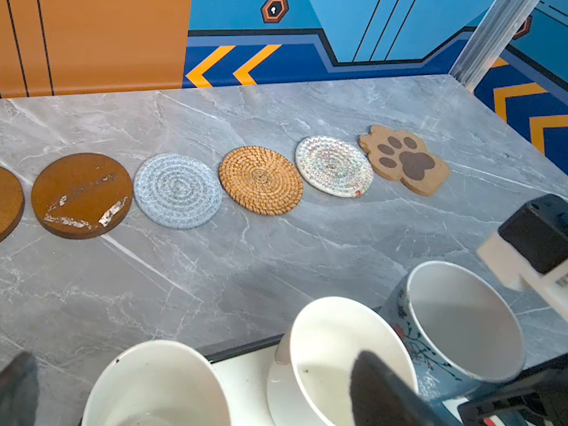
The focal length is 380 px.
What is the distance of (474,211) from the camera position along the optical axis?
0.574 meters

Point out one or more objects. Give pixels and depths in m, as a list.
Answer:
- patterned blue cup (457, 325): 0.359 m

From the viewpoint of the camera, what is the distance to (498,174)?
640mm

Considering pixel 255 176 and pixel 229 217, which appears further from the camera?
pixel 255 176

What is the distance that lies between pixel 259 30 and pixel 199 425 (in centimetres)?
50.6

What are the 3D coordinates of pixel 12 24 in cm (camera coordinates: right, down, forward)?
(-34.6, -22.4, 39.5)

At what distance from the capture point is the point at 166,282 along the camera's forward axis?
368mm

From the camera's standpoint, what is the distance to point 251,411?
0.328m

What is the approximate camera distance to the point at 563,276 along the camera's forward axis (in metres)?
0.241

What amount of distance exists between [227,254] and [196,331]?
0.084 m

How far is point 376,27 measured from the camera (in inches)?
26.61

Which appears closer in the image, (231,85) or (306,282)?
(306,282)

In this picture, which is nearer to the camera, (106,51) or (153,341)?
(153,341)

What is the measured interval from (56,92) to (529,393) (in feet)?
1.918

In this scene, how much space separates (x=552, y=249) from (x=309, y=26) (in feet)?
1.591

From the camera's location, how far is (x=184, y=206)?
1.374 feet

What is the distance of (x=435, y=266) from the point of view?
34.1cm

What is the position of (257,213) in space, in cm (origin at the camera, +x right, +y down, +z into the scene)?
(-3.6, 0.0, 45.4)
